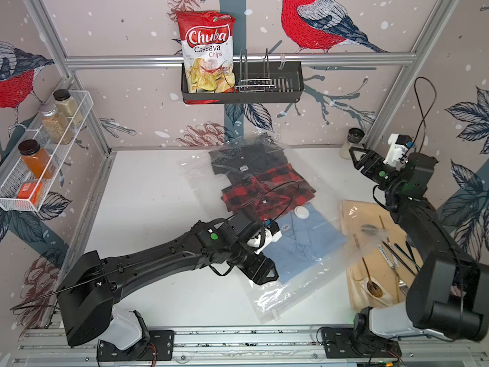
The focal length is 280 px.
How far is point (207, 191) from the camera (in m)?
1.081
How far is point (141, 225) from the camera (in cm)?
99.5
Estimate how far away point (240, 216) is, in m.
0.603
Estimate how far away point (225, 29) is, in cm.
80.9
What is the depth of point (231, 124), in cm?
121.6
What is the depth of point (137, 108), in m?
1.129
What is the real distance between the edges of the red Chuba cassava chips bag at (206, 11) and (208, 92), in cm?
23.1
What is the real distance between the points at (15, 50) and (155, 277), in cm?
75.2
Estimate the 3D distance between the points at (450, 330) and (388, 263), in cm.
47.4
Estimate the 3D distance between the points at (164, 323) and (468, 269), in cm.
72.2
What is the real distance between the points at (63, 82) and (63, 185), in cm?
36.0
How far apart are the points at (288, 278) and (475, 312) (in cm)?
47.0
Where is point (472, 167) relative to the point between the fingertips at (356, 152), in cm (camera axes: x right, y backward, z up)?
27.9, 8.6, -4.7
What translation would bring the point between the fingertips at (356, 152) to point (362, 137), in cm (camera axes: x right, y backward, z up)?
15.4, -26.9, 8.0
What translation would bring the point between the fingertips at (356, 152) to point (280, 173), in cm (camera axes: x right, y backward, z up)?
-17.8, -25.9, -6.5
